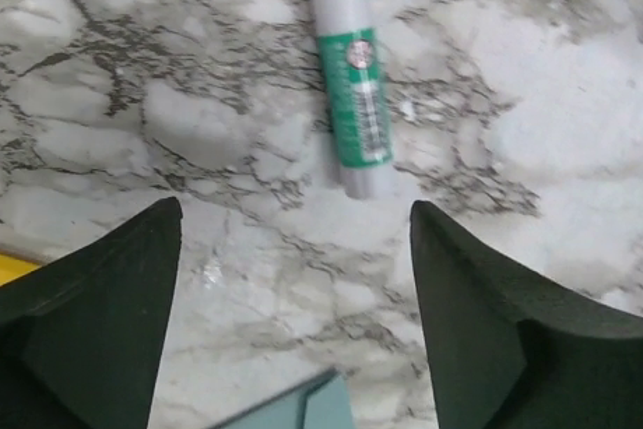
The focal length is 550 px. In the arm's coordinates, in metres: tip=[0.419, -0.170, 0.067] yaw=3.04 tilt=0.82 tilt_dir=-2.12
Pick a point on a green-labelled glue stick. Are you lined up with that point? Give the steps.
Green-labelled glue stick: at (351, 81)
Going straight down, the gripper lands at: (240, 177)
Offset right in the image ≈ 0.034 m
Offset up in the image ≈ 0.034 m
Image right, in the arm's axes = (cos(yaw), sin(yaw)) = (cos(3.04), sin(3.04)) = (-0.995, 0.101)
Image up, in the arm's axes = (-sin(yaw), cos(yaw)) = (-0.101, -0.995)
Move = offset right × image right + offset up × image up = 0.034 × (-0.995, 0.101) + 0.034 × (-0.101, -0.995) = (-0.037, -0.030) m
Target = tip + move = (0.419, -0.170) + (-0.037, -0.030) = (0.382, -0.200) m
Distance to move = √((-0.037)² + (-0.030)²) = 0.048 m
Lined up (within 0.02 m)? 0.048 ≥ 0.02, so no
